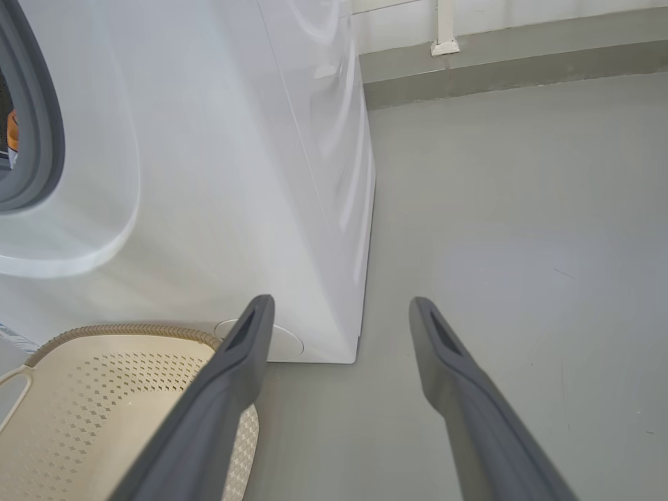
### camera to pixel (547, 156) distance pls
24.7 in

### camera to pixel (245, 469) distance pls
14.0 in

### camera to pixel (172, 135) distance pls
8.1 in

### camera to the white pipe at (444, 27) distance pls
32.7 in

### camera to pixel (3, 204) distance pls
11.9 in

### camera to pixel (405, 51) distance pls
36.9 in

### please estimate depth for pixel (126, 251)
11.9 in

